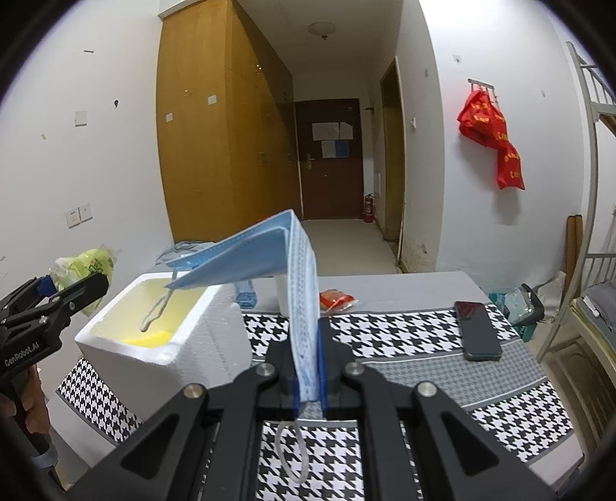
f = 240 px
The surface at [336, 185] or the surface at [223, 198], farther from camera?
surface at [336, 185]
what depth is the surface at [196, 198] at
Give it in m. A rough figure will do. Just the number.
1.4
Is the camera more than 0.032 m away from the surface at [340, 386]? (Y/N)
Y
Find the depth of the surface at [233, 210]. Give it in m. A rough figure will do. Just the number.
1.5
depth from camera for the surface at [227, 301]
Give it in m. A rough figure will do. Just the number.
0.3
